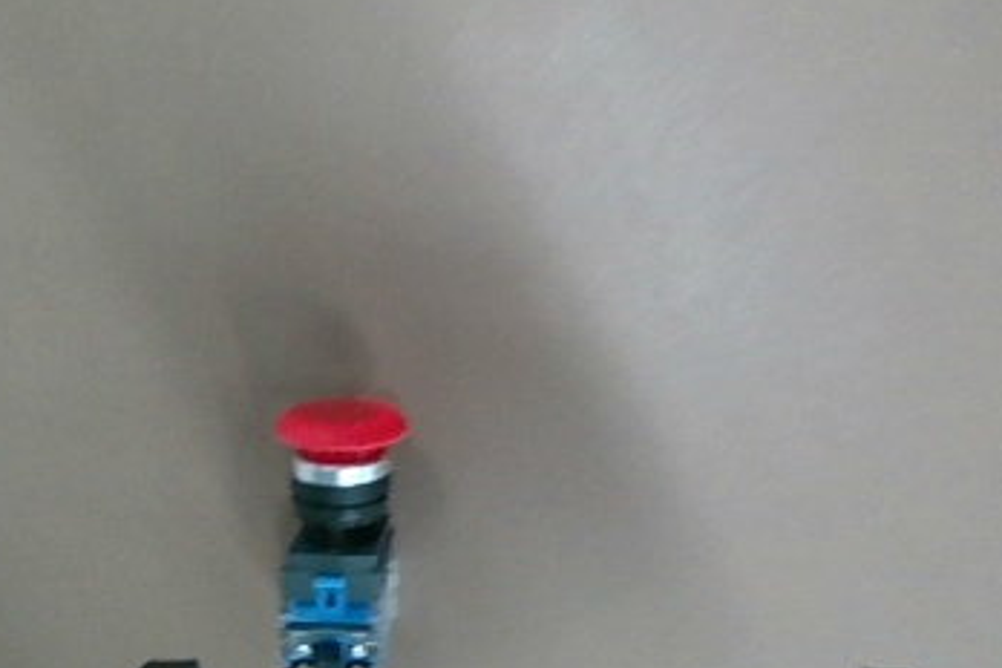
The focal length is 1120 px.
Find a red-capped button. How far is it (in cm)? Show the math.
Location: (329, 430)
Opposite edges: (277, 431), (407, 431)
Apparent size = 407 - 277 = 130 px
Physical size ≈ 3.6 cm
Distance from the camera = focal length · physical size / apparent size = 1120 · 3.6 / 130 = 31.0 cm
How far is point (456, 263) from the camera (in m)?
0.349
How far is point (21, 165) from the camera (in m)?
0.335
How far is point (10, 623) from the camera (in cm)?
35.1
